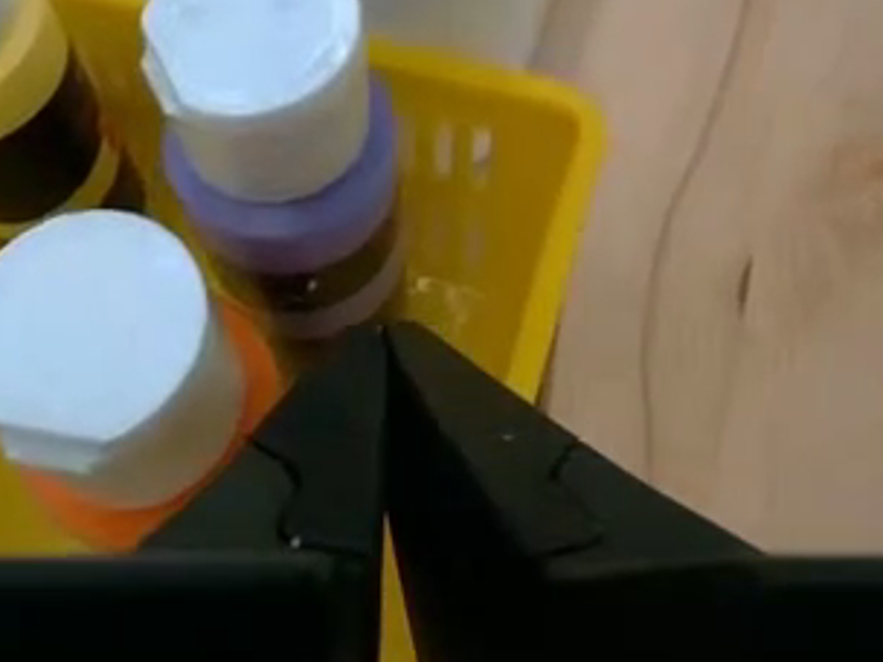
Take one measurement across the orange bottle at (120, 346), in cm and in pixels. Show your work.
Physical span ~ 2.6 cm
Edge pixels: (9, 458), (200, 267)
Span in pixels = sqrt((200 - 9)**2 + (458 - 267)**2) = 270 px
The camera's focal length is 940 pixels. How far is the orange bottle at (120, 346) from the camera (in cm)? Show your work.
Distance from the camera = focal length * physical span / span in pixels = 940 * 2.6 / 270 = 9.1 cm
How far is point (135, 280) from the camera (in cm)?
9.4
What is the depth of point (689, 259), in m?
0.197
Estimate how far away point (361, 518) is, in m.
0.063
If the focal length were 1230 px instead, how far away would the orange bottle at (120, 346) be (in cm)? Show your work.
Distance from the camera = focal length * physical span / span in pixels = 1230 * 2.6 / 270 = 11.8 cm
